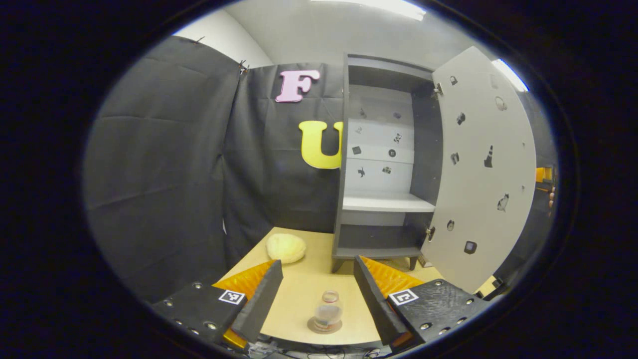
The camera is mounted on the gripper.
Along the viewing direction, how far away is the spot at 211,261?

Looking through the camera, the spot at 211,261 is about 72.1 cm away.

Along the viewing direction, how far away is the spot at 295,251?

Looking through the camera, the spot at 295,251 is about 59.7 cm away.

Along the viewing direction, how far away is the spot at 398,180?

Looking through the camera, the spot at 398,180 is about 72.1 cm away.

